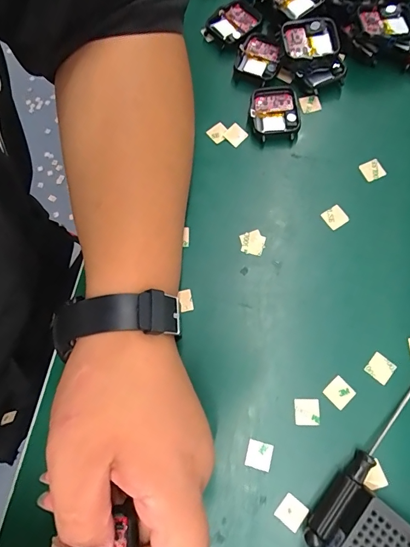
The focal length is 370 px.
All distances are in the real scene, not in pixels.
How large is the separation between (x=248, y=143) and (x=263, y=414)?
0.666 feet

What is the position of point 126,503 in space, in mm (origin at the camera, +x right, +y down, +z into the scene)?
(-40, 117, 197)

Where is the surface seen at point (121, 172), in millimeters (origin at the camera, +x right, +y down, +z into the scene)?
(-50, -60, 222)

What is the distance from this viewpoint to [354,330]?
254mm

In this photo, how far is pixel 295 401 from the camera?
0.24 meters

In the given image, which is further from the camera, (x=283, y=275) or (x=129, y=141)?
(x=283, y=275)

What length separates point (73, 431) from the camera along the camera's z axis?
174 millimetres

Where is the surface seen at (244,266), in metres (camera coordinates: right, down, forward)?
(0.029, -0.005, 0.272)

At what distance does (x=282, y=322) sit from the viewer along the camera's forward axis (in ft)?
0.85

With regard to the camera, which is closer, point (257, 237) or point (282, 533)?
point (282, 533)

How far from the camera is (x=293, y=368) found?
0.25 meters

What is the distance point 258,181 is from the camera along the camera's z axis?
287 millimetres

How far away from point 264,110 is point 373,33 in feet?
0.33

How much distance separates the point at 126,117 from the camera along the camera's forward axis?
0.740 feet

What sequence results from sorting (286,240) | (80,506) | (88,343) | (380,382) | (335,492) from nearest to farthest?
1. (80,506)
2. (88,343)
3. (335,492)
4. (380,382)
5. (286,240)

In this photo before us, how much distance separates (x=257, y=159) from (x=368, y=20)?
137 millimetres

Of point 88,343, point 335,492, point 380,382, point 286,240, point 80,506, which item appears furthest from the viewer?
point 286,240

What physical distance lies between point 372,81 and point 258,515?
1.094 ft

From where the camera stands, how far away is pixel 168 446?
0.573 ft

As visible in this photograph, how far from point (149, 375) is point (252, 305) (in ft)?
0.33

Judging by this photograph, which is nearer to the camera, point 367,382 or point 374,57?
point 367,382

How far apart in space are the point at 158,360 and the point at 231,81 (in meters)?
0.24

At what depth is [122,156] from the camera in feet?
0.73
